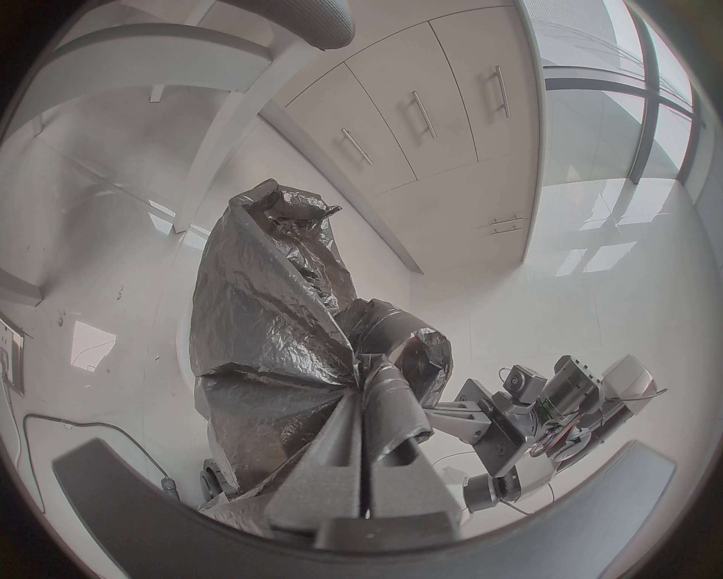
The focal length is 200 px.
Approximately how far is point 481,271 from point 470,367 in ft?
1.961

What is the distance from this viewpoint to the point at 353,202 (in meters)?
0.859

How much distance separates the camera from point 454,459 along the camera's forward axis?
0.799m

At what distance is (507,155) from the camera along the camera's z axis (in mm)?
459

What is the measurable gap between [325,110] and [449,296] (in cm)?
117.3

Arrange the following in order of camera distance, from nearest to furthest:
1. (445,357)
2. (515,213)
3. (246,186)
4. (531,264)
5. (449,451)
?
(445,357) → (246,186) → (515,213) → (449,451) → (531,264)

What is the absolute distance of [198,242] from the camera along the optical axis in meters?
0.339

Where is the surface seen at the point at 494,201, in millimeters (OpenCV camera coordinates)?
(540, -358, 655)

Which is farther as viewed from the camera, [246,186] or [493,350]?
[493,350]

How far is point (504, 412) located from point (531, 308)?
44.43 inches

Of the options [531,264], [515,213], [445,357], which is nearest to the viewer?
[445,357]

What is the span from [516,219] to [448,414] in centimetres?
94.9

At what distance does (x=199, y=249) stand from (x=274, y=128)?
50.7cm

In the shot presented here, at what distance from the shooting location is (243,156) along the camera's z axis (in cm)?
43.2

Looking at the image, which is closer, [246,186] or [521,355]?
[246,186]

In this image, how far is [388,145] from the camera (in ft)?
1.731

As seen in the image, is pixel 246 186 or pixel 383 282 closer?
pixel 246 186

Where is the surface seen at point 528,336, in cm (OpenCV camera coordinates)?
(92.6, 25.4, 86.4)

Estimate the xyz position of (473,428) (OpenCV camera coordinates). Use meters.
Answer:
(0.102, 0.126, 0.139)

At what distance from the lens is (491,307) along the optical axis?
103.6cm

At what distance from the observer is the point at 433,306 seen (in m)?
1.254

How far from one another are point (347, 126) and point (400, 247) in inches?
30.39

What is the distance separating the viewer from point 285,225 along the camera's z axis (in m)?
0.248
